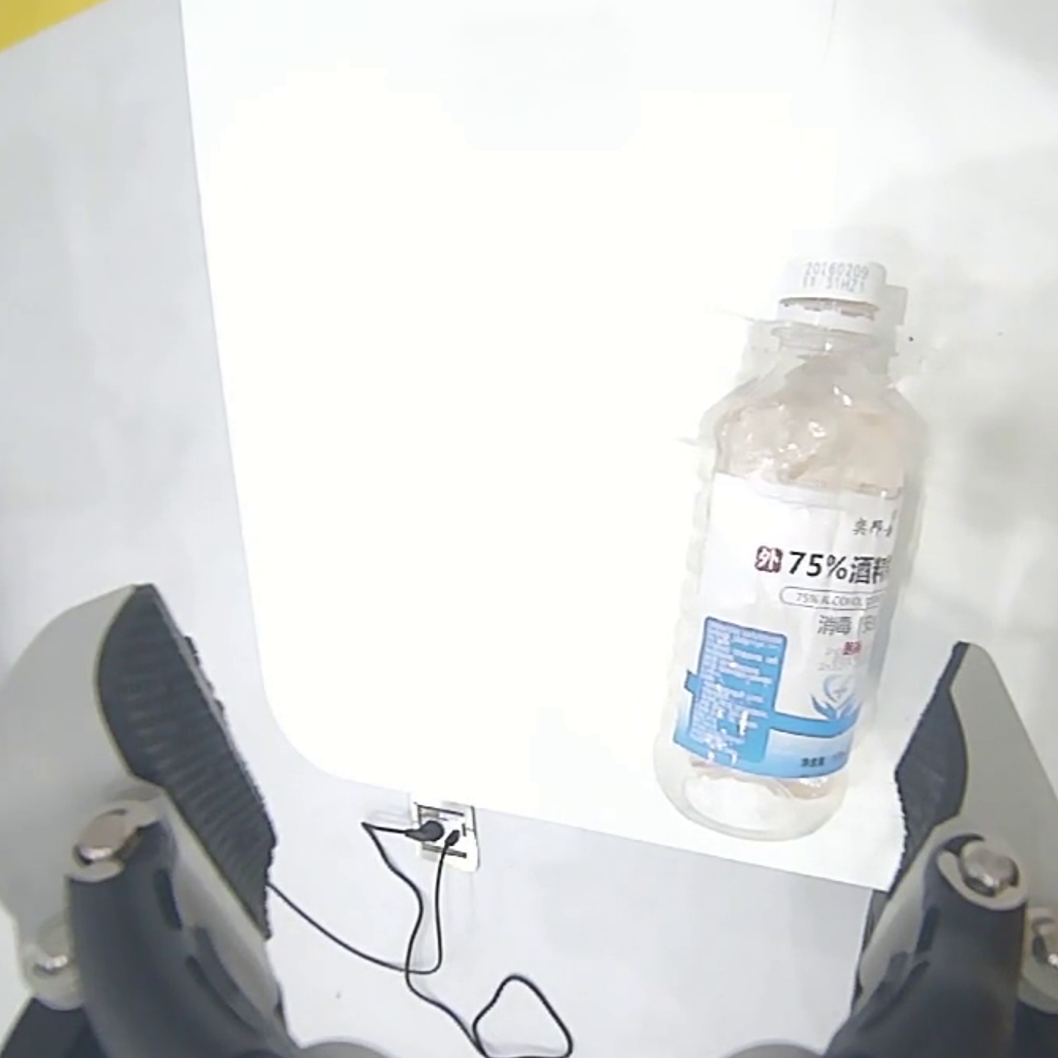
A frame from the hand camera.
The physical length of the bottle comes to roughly 18cm.
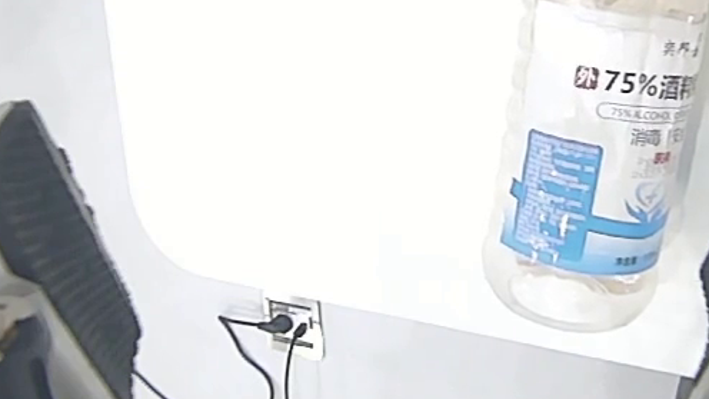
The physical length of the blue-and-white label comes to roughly 9cm.
